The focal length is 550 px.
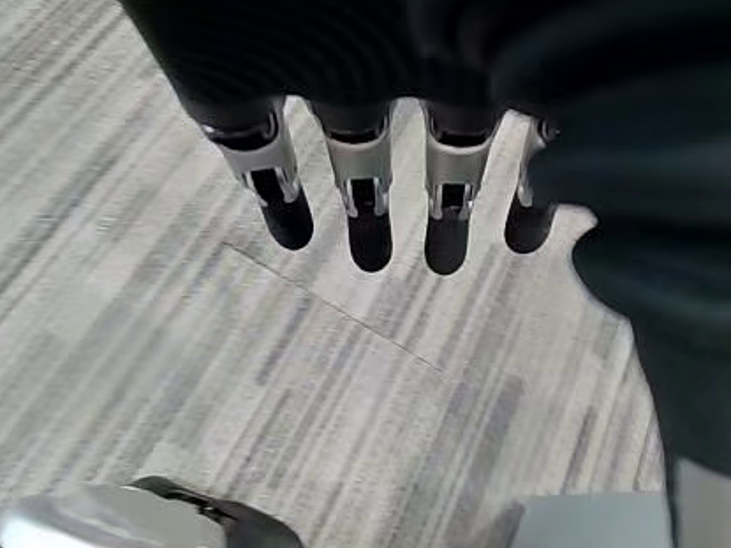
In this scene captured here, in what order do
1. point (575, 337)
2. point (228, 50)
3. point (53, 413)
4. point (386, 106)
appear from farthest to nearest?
1. point (575, 337)
2. point (53, 413)
3. point (386, 106)
4. point (228, 50)

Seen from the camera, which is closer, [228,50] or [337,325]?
[228,50]

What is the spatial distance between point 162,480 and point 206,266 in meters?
0.223

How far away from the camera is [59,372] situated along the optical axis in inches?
21.49

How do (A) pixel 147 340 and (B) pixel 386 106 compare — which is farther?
(A) pixel 147 340

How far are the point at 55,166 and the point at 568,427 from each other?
64.6 cm

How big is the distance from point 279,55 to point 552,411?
657 mm

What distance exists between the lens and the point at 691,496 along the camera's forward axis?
68mm

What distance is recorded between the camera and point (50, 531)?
0.816 feet

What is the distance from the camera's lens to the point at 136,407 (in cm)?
54.7

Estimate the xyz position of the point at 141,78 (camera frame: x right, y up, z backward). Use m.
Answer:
(-0.247, 0.214, -0.678)

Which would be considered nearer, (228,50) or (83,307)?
(228,50)

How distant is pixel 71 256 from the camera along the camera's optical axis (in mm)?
588

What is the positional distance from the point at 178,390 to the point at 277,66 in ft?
1.724

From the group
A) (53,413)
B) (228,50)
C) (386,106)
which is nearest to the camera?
(228,50)

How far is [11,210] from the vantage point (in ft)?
1.947

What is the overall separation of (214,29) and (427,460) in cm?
57.5

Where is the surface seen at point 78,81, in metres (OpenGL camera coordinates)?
(-0.306, 0.202, -0.661)

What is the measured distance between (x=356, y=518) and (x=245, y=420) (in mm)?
155

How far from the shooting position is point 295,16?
77 millimetres

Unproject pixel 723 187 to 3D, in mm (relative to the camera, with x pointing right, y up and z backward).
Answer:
(32, 8, -48)

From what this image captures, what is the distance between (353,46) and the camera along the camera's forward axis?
0.261ft

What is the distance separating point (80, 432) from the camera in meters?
0.530
